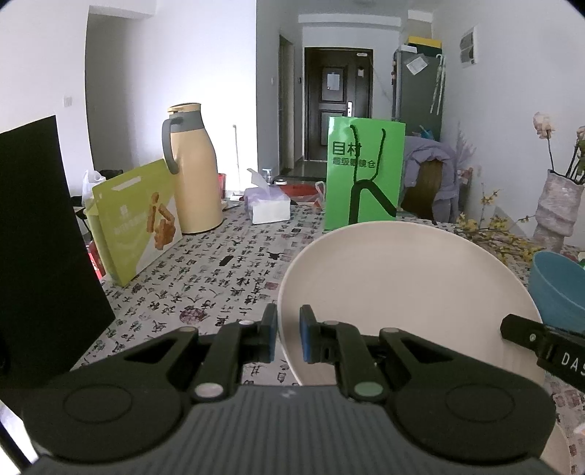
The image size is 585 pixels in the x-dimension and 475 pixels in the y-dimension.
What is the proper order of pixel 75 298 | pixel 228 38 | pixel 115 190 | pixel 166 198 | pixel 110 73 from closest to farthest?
pixel 75 298, pixel 115 190, pixel 166 198, pixel 228 38, pixel 110 73

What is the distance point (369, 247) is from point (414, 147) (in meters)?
1.17

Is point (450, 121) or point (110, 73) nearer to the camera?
point (450, 121)

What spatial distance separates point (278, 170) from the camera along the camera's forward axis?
3.67 meters

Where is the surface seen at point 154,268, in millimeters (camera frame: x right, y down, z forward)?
(-284, 54, 523)

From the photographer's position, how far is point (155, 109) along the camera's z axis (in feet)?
9.36

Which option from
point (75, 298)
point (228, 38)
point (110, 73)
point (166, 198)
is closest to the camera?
point (75, 298)

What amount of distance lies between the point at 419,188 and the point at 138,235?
1.17 meters

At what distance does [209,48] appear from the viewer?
236.8 centimetres

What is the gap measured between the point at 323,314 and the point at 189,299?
33.2 cm

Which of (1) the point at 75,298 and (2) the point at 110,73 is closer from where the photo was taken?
(1) the point at 75,298

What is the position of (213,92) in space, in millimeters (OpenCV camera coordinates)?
(-846, -1668, 2634)

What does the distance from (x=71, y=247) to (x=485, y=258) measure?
0.49 meters

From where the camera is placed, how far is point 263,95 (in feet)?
9.21

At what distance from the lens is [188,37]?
2.33 metres

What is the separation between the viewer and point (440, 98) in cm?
246.8

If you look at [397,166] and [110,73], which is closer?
[397,166]

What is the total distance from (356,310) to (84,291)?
0.38 meters

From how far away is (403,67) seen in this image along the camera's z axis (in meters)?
2.43

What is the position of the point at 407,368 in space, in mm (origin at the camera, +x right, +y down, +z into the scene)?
(33, 35, 65)

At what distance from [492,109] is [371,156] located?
1696 mm

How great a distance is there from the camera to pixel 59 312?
271mm

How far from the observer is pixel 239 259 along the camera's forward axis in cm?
56.0
